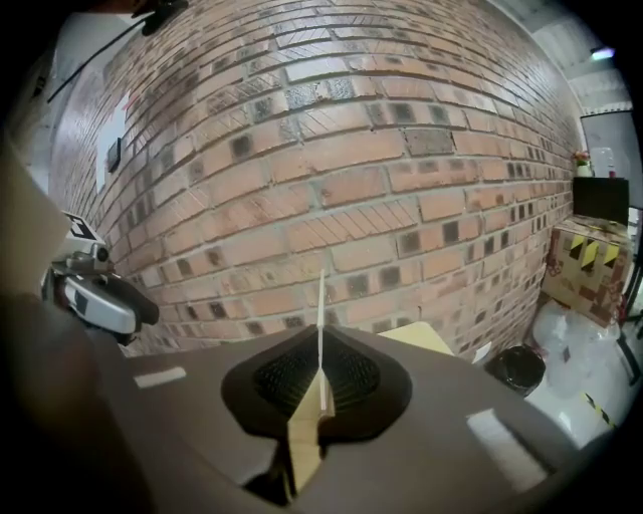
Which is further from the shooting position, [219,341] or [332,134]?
[219,341]

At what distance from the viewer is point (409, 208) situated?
0.807ft

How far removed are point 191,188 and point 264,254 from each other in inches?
8.15

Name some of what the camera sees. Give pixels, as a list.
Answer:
- card [322, 322]

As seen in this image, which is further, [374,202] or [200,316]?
[200,316]

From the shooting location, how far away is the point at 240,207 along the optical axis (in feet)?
0.81

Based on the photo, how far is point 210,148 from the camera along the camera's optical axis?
0.22 m

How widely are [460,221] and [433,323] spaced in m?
0.26

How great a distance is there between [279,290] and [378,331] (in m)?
0.24

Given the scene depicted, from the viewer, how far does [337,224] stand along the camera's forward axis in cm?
25.6

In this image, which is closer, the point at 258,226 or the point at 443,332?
the point at 258,226

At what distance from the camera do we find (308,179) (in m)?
0.24

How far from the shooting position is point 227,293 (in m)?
0.30

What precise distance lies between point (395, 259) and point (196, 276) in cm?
42.7

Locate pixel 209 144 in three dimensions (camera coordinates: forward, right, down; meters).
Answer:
(0.214, -0.213, -0.205)

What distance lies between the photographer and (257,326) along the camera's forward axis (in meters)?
0.32

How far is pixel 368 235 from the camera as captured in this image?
0.853 feet

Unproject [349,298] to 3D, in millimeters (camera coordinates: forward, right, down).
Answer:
(294, 55, 94)
